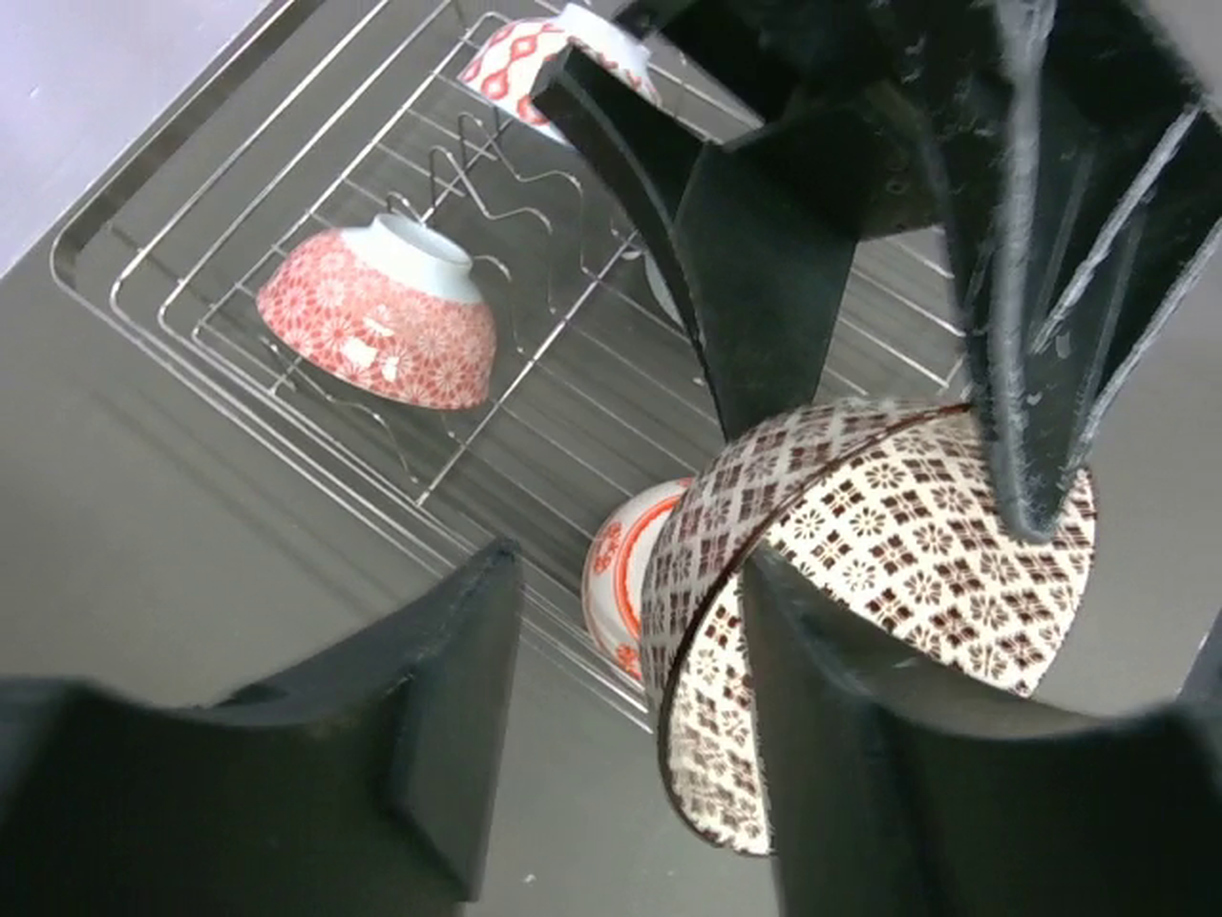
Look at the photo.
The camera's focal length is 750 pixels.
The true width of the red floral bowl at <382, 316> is 0.101 m.
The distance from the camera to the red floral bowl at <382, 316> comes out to 0.318 m.
